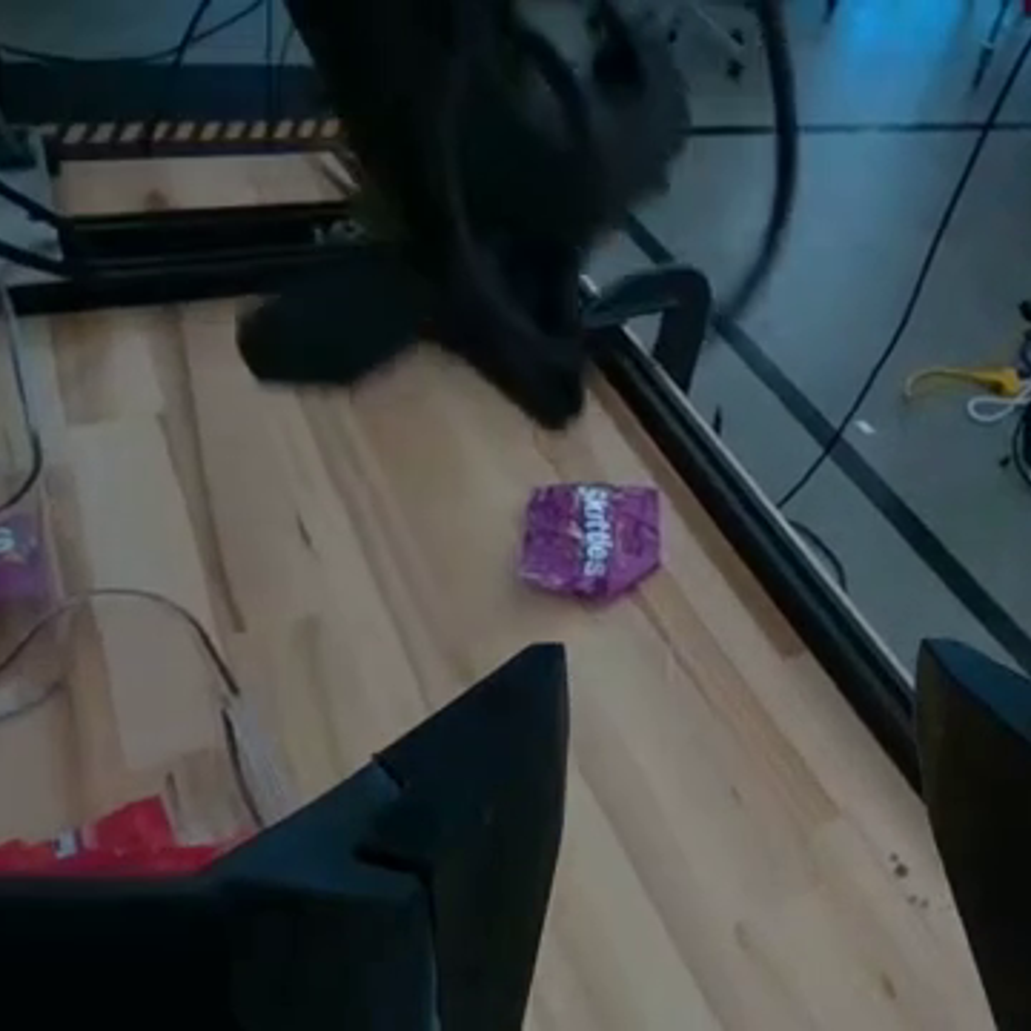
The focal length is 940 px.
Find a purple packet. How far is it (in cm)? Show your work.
Location: (588, 519)
Edges: (525, 541), (657, 541)
Size in the image = 657 - 525 = 132 px
Physical size ≈ 6.6 cm
Distance = focal length × physical size / size in the image = 940 × 6.6 / 132 = 47.0 cm
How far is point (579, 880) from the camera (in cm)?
34.8
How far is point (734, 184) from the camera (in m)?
3.00
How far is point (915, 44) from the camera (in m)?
4.45
